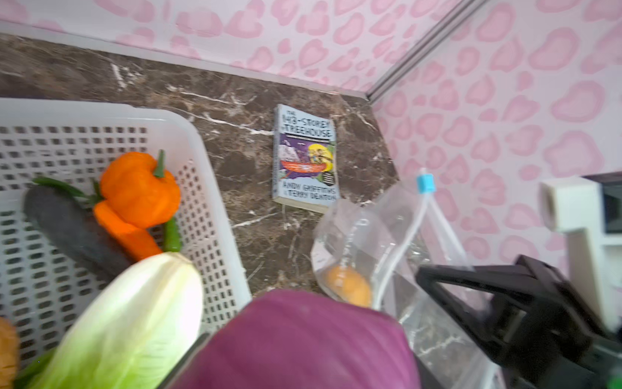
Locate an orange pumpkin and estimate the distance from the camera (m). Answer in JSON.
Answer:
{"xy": [138, 190], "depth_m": 0.244}

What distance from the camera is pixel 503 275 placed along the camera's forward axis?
203 millimetres

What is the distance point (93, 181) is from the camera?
0.27 metres

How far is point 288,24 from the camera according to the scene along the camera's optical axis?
0.49 metres

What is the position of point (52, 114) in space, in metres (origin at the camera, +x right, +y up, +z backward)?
(-0.230, 0.066, -0.212)

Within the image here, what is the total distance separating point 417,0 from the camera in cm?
56.4

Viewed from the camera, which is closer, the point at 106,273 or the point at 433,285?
the point at 433,285

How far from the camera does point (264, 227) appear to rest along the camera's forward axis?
16.28 inches

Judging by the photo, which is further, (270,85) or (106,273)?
(270,85)

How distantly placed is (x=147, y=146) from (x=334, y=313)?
12.04 inches

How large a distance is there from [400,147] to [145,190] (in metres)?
0.71

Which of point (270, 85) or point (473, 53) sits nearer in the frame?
point (270, 85)

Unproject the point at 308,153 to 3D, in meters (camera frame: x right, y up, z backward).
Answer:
(-0.008, 0.076, -0.502)

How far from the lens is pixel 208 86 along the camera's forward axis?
1.477 ft

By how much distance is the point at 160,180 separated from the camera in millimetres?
270

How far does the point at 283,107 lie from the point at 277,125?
0.145 ft

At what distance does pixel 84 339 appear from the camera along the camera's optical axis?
17.8cm

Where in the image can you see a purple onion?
(297,361)

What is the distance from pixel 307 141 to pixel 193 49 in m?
0.26
